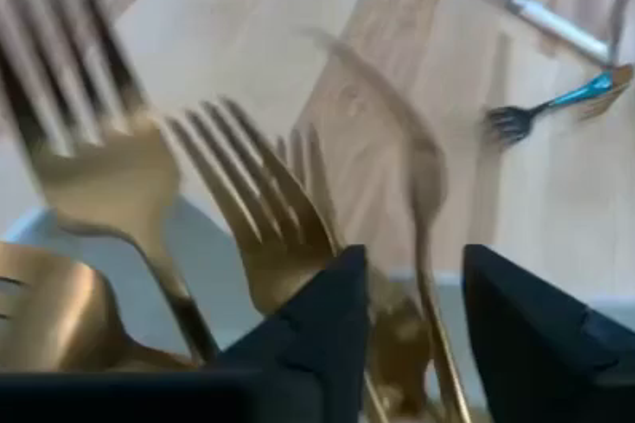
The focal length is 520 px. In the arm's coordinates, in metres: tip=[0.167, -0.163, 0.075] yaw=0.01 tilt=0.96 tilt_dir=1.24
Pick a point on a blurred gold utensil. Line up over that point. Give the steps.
Blurred gold utensil: pixel (414, 190)
Going straight down, the gripper lands at: (289, 350)
Error right in the image ~ 0.053 m
Error up in the image ~ 0.075 m
Image right, in the arm's axes = (cos(yaw), sin(yaw)) = (cos(0.01), sin(0.01)) = (1.000, 0.010)
Image up, in the arm's axes = (-sin(yaw), cos(yaw)) = (-0.010, 1.000)
Move = error right * image right + error up * image up = 0.053 * (1.000, 0.010) + 0.075 * (-0.010, 1.000) = (0.052, 0.076) m
Goal = tip + move = (0.167, -0.163) + (0.052, 0.076) = (0.219, -0.087) m
Distance to move = sqrt(0.052**2 + 0.076**2) = 0.092 m
Lined up already (within 0.02 m)? 0.092 >= 0.02, so no
